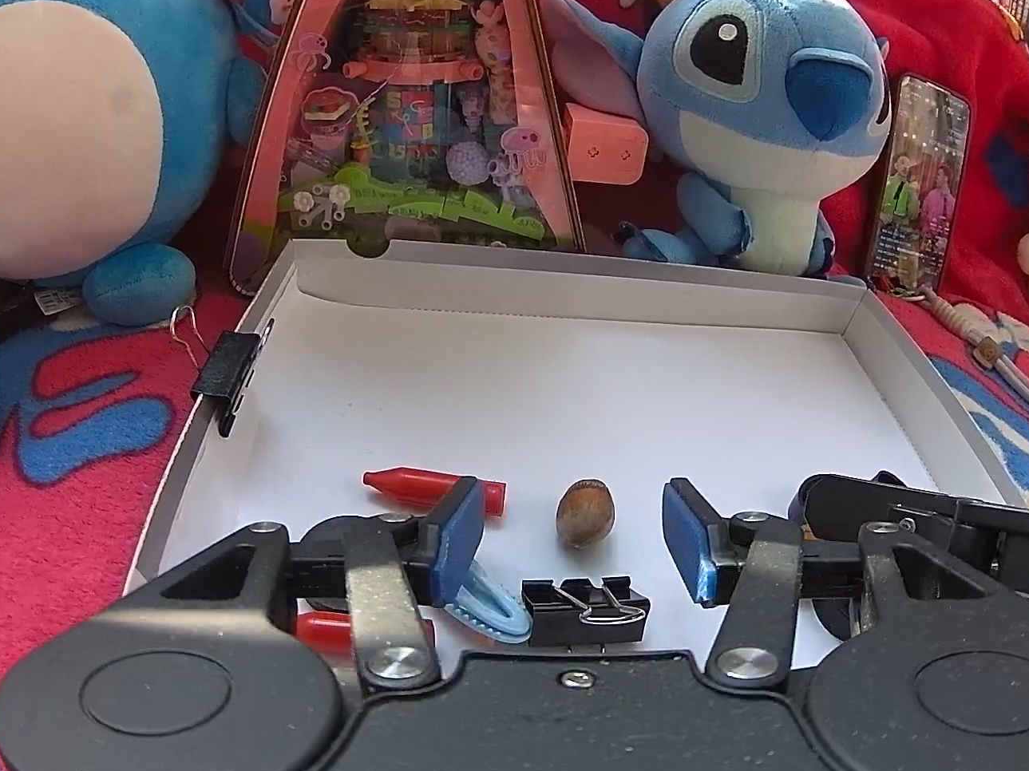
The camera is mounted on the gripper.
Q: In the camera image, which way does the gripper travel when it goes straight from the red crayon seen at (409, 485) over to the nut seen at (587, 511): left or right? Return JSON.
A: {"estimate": "right"}
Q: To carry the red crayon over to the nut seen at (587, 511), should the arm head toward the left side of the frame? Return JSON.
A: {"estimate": "no"}
